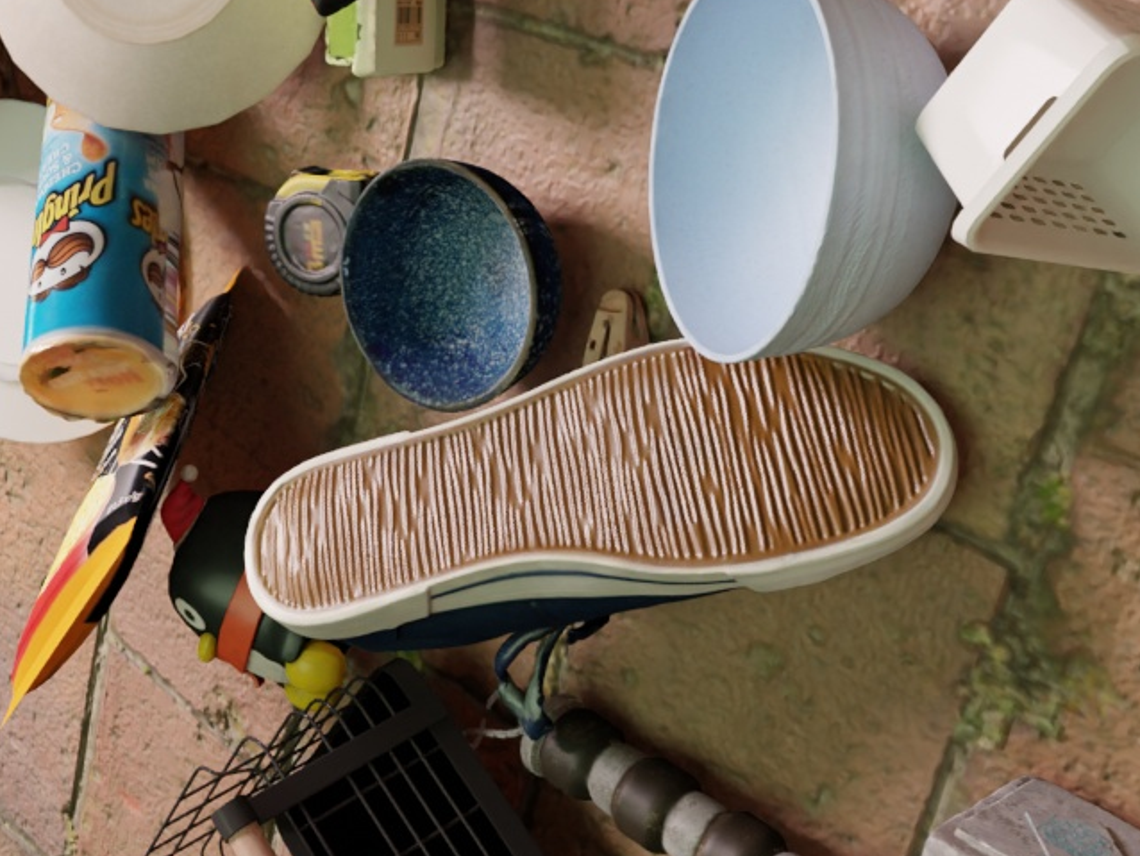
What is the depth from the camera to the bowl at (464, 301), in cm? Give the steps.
Edges: (450, 160), (450, 412)
True size across the line of sight ≈ 11.5 cm
Size in pixels = 412 - 160 = 252 px
Focal length ≈ 1640 px
Distance = focal length · true size / size in pixels = 1640 · 11.5 / 252 = 74.8 cm
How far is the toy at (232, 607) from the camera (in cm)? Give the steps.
Edges: (182, 471), (311, 709)
True size across the line of sight ≈ 13.8 cm
Size in pixels = √((311 - 182)² + (709 - 471)²) = 271 px
Distance = focal length · true size / size in pixels = 1640 · 13.8 / 271 = 83.5 cm
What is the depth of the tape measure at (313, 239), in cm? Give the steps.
Edges: (335, 169), (299, 292)
True size across the line of sight ≈ 6.5 cm
Size in pixels = √((335 - 299)² + (292 - 169)²) = 128 px
Distance = focal length · true size / size in pixels = 1640 · 6.5 / 128 = 83.3 cm
